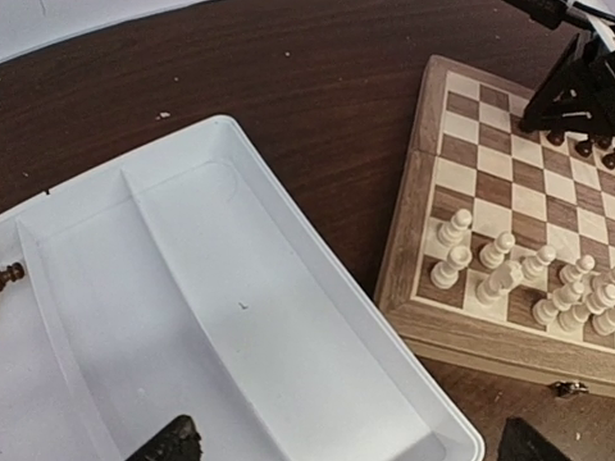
What depth would a depth sensor at the camera report for point (542,74)?
(a) 44.2 centimeters (b) 67.7 centimeters
Answer: a
At what distance from the camera does point (495,243) appear?
(a) 7.3 centimeters (b) 25.1 centimeters (c) 13.6 centimeters
Answer: b
What is the true 3D distance from point (542,74) to point (460,40)?
(a) 11.0 centimeters (b) 7.5 centimeters
Answer: a
Tell me the distance between the camera and point (460,40).
(a) 45.5 centimeters (b) 74.2 centimeters
Answer: a
Next: point (162,356) or point (581,222), which is closer to the camera?
(a) point (581,222) (b) point (162,356)
Answer: b
Tell me the distance between the camera and point (296,95).
(a) 9.1 centimeters (b) 36.9 centimeters (c) 18.3 centimeters (d) 74.4 centimeters
Answer: b
How much distance separates the camera from point (301,433)?
(a) 32.2 centimeters (b) 22.2 centimeters
Answer: b
